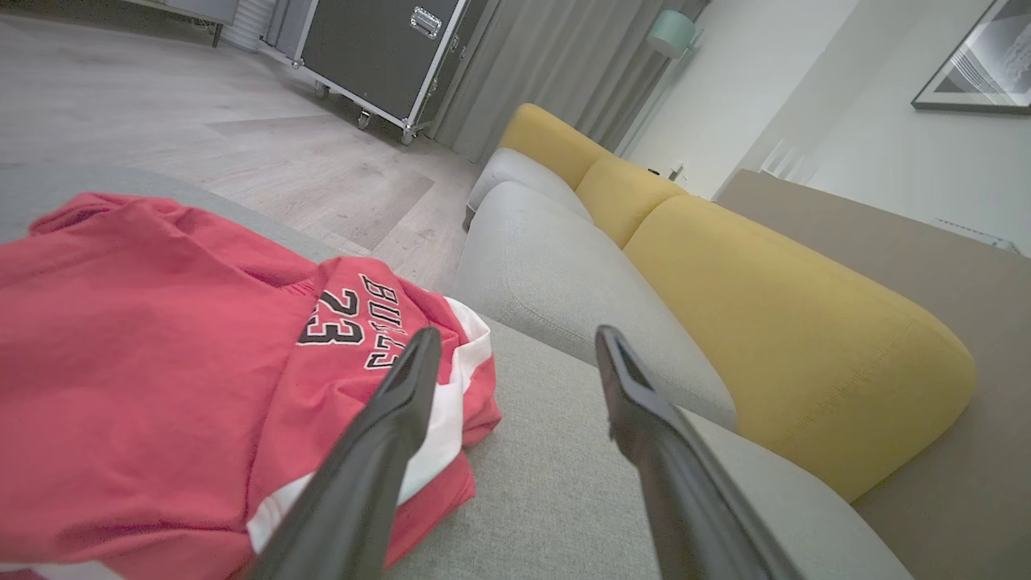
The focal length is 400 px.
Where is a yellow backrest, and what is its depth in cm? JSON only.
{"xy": [846, 369], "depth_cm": 68.3}
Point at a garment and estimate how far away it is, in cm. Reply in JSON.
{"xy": [198, 349], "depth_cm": 15.7}
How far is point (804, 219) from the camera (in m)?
1.300
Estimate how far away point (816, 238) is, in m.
1.226
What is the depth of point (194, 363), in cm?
15.4
